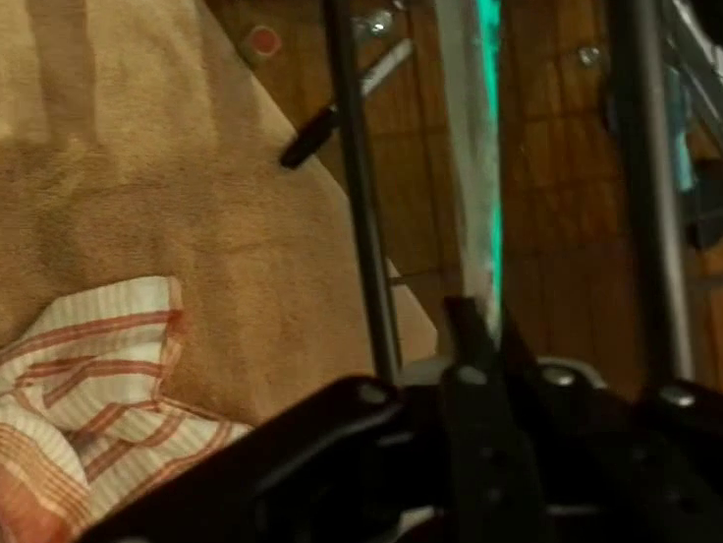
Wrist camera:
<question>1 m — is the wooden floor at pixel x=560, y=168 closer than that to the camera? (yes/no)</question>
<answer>yes</answer>
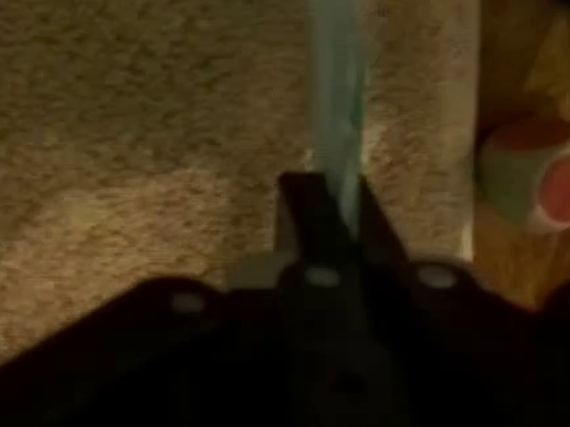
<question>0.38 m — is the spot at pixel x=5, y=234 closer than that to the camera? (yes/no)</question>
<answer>yes</answer>
